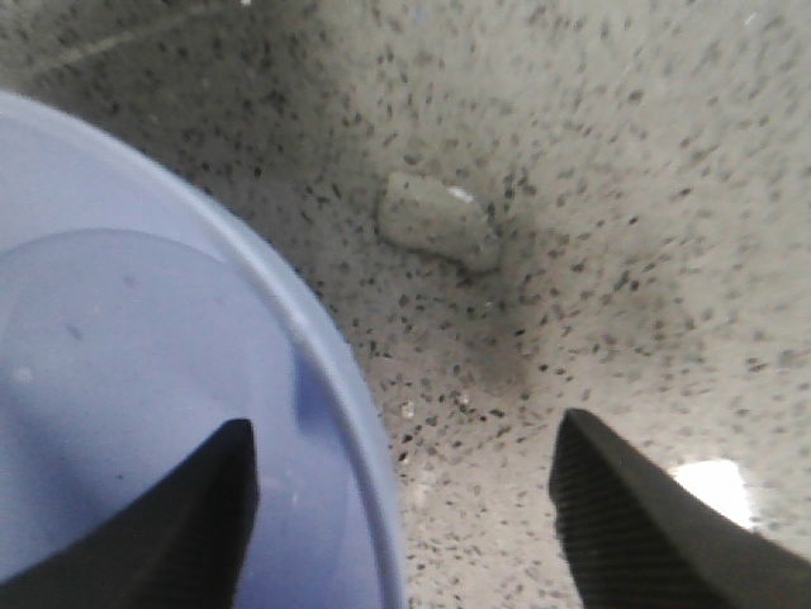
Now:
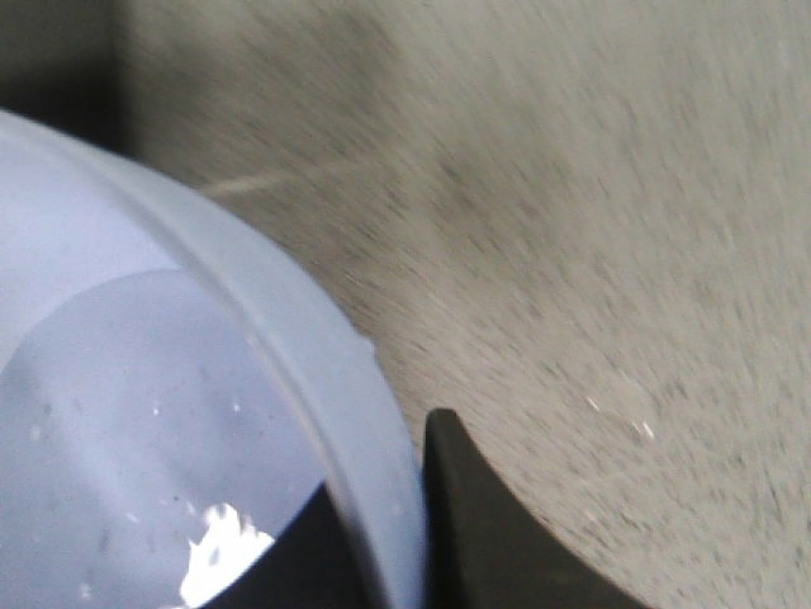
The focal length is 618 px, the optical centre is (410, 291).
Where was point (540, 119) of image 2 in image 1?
out of view
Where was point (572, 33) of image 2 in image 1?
out of view
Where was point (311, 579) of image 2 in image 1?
on the gripper
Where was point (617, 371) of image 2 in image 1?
[426, 178]
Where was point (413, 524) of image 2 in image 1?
moved
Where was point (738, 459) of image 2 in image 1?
[629, 288]
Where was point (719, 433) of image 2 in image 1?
[595, 251]
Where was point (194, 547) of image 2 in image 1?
out of view
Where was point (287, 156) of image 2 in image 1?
out of view
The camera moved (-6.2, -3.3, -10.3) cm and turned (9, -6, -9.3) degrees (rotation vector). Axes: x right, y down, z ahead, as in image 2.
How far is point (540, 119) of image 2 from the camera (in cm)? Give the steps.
Match in image 1: out of view, so can't triangulate
Estimated depth ≈ 27.3 cm
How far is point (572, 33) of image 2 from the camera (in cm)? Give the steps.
Match in image 1: out of view, so can't triangulate
Estimated depth ≈ 27.4 cm
